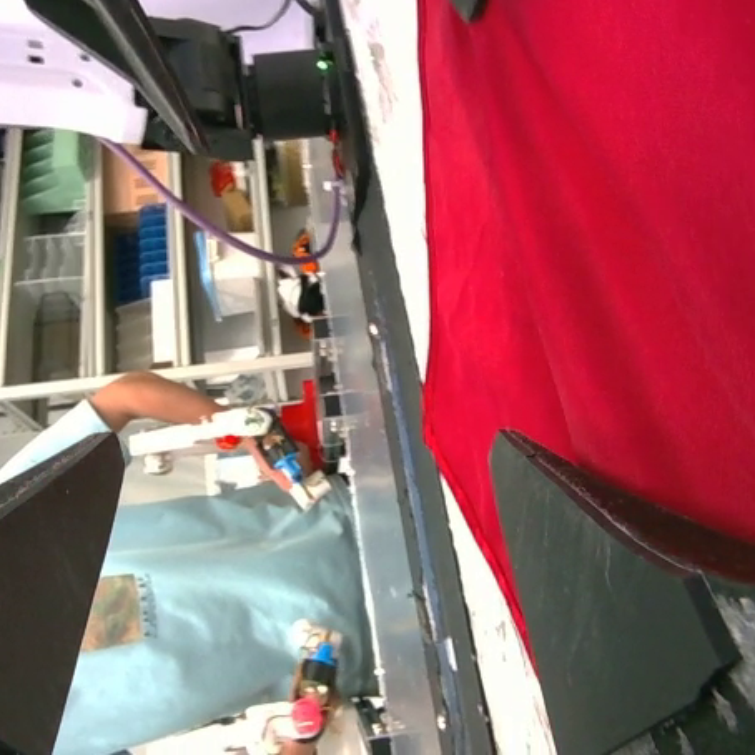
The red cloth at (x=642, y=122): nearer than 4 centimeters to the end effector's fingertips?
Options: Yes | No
No
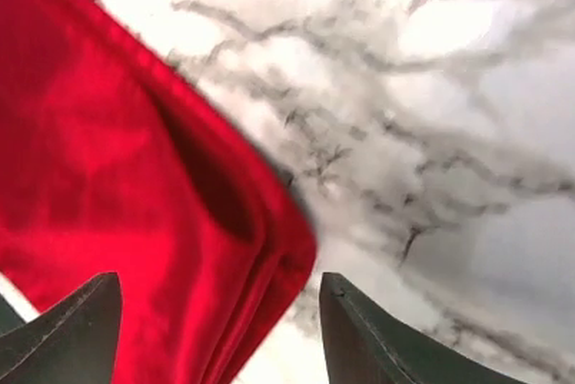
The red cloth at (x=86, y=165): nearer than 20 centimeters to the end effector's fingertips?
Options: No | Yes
Yes
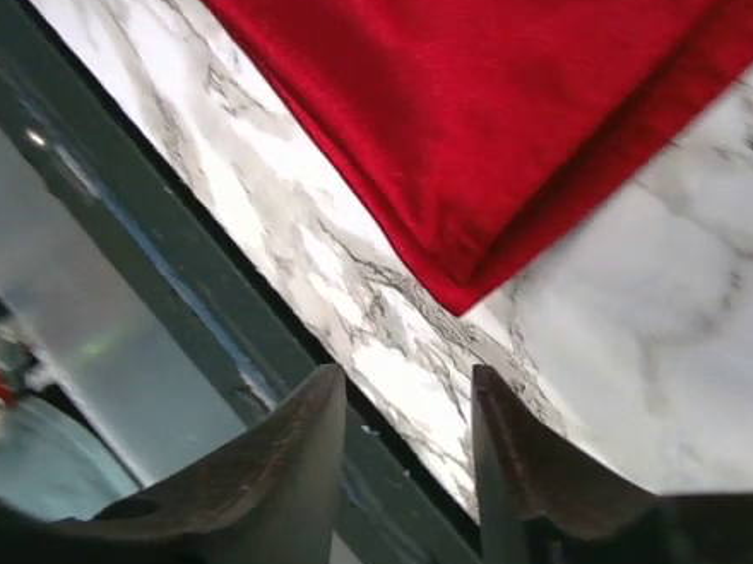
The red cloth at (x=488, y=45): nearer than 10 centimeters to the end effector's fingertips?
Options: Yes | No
Yes
